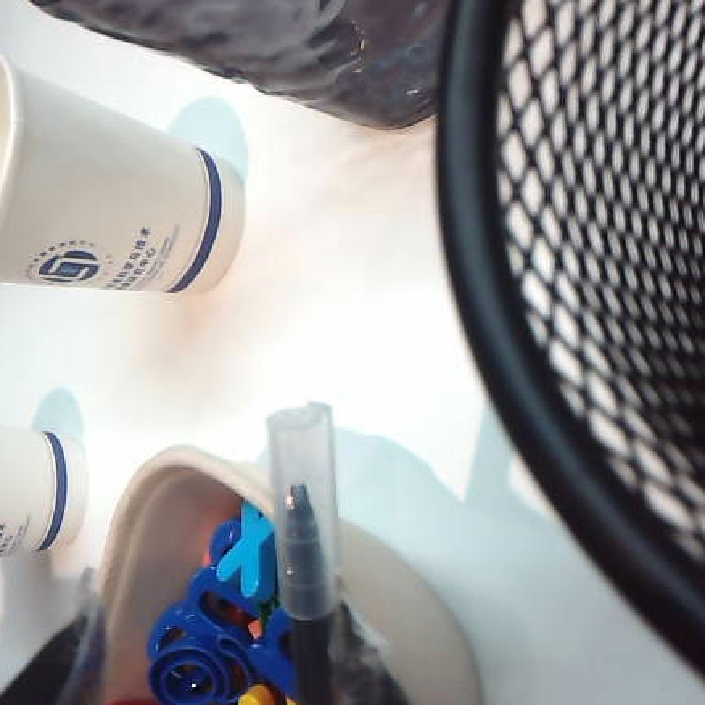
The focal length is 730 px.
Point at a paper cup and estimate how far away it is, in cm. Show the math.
Pixel: (60, 192)
Opposite edges: (86, 285), (94, 103)
Size in the image = sqrt((94 - 86)^2 + (285 - 103)^2) = 182 px
True size: about 5.8 cm
Distance from the camera = focal length * true size / size in the image = 730 * 5.8 / 182 = 23.3 cm
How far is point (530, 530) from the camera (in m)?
0.160
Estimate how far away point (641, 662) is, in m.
0.139
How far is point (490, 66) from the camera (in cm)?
6.2
